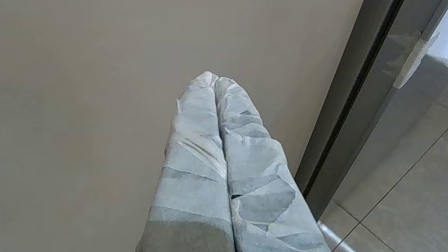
How far from the camera would you say the fridge seen at column 366, row 70 is? (Unit: centimeters) Round it.
65 cm

Determine the distance from the fridge seen at column 366, row 70 to the spot at pixel column 54, row 116. (Unit: centimeters) Round it.
54 cm

Estimate the camera's range to the spot at pixel column 381, row 100. (Unit: centimeters) Round it.
65 cm

Depth of the spot at pixel column 410, row 141 from the viewer? (Unit: centimeters) Round it.
129 cm

